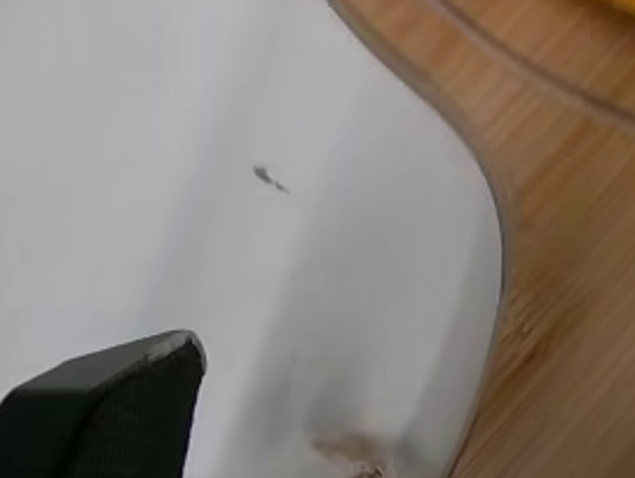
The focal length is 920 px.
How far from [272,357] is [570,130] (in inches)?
2.35

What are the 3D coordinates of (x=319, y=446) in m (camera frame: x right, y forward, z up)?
(0.000, 0.143, -0.032)

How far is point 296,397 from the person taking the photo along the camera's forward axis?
0.145 metres

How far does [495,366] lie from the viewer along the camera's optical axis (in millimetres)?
137

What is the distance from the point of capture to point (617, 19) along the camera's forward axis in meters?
0.148

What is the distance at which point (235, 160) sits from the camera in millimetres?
154

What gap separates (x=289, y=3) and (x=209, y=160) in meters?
0.031

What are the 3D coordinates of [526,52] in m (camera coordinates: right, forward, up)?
(0.034, 0.148, 0.030)

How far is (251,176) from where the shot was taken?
0.153m

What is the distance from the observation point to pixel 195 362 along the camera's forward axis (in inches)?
4.23

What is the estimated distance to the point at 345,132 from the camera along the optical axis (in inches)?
6.07

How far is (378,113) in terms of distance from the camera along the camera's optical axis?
15.5cm

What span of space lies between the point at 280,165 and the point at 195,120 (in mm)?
16

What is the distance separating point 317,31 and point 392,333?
0.174ft

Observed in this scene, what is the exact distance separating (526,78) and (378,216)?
3.3cm

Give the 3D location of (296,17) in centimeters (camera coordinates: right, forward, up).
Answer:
(-0.3, 15.9, 3.7)

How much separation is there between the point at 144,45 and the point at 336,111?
3.4 centimetres

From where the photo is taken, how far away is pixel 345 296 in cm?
14.8
